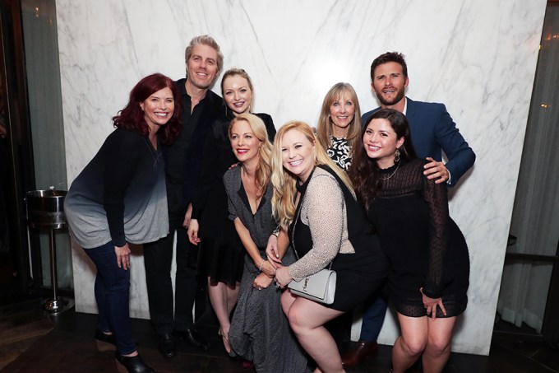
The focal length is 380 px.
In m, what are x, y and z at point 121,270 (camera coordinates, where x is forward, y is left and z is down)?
(2.41, 0.99, 0.52)

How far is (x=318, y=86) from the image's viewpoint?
114 inches

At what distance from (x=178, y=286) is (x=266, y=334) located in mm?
857

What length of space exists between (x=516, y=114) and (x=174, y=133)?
238 centimetres

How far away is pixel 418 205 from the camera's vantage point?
2033 mm

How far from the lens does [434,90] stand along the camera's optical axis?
109 inches

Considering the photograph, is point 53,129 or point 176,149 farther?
point 53,129

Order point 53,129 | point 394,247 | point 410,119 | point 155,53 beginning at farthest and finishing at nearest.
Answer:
point 53,129 > point 155,53 > point 410,119 > point 394,247

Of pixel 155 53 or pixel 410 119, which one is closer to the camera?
pixel 410 119

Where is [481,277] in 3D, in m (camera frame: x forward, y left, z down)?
(2.93, -1.54, 0.69)

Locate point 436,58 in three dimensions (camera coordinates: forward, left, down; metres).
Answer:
(2.73, -1.11, -0.91)

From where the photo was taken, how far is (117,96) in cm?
306

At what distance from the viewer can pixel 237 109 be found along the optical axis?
8.41 feet

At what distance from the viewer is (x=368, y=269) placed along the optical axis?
211 cm

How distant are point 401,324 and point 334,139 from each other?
1.20 metres

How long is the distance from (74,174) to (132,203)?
1164mm

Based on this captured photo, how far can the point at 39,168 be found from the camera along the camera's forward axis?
365 centimetres

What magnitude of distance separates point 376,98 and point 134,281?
8.14 feet

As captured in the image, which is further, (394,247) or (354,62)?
(354,62)

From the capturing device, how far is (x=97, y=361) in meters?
2.69

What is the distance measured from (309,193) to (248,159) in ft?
1.64

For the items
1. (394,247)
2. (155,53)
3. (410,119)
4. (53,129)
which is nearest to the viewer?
(394,247)

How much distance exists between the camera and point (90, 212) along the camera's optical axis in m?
2.31
